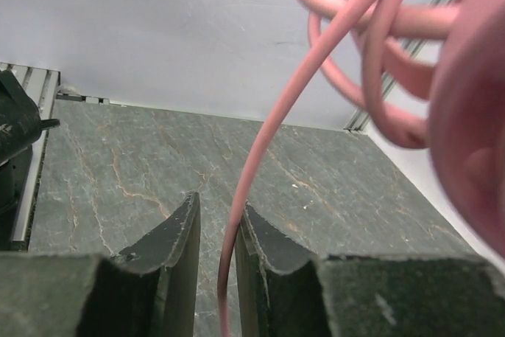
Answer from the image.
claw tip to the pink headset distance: 10.8 cm
